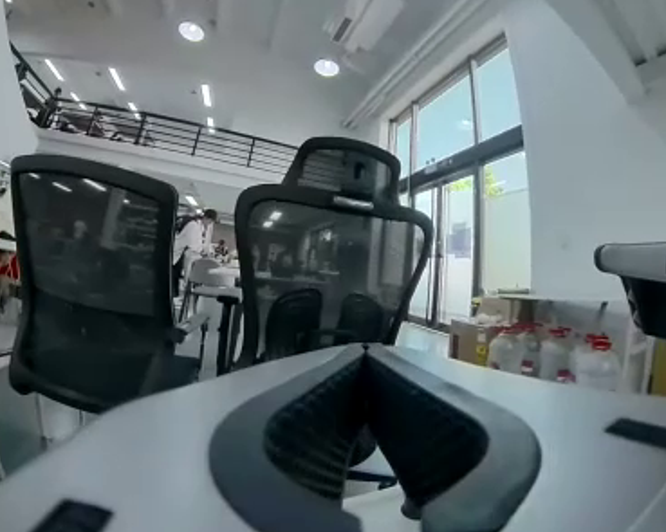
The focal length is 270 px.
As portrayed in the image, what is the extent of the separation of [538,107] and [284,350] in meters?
3.16

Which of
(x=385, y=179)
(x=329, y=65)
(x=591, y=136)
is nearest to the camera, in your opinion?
(x=385, y=179)

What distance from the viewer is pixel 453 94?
3.51 meters

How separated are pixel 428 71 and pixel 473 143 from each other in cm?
153.1

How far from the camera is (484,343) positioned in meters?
2.00

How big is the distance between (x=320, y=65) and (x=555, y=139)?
14.042ft

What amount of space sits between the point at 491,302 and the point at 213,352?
233.6 cm

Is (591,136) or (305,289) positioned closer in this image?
(305,289)

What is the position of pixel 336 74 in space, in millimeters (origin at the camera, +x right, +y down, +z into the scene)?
(3, -3988, 4818)

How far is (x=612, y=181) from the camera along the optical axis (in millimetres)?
1479

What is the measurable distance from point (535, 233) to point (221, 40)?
6115mm

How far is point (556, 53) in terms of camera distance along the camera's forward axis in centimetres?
168.1

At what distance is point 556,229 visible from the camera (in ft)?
6.57

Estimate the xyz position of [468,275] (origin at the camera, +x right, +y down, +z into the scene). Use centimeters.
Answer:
(181.2, 17.0, 343.6)

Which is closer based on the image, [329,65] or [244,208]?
[244,208]

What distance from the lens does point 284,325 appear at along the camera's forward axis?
704 millimetres

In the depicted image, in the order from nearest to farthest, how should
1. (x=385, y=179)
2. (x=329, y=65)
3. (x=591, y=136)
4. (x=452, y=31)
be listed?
(x=385, y=179) → (x=591, y=136) → (x=452, y=31) → (x=329, y=65)

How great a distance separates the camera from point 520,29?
6.560ft

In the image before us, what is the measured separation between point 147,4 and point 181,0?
3.004ft

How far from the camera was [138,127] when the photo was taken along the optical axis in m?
4.22

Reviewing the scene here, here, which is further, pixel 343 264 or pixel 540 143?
pixel 540 143

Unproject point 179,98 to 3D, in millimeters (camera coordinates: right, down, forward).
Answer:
(-3125, -3143, 4378)

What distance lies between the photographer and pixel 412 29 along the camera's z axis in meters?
3.33
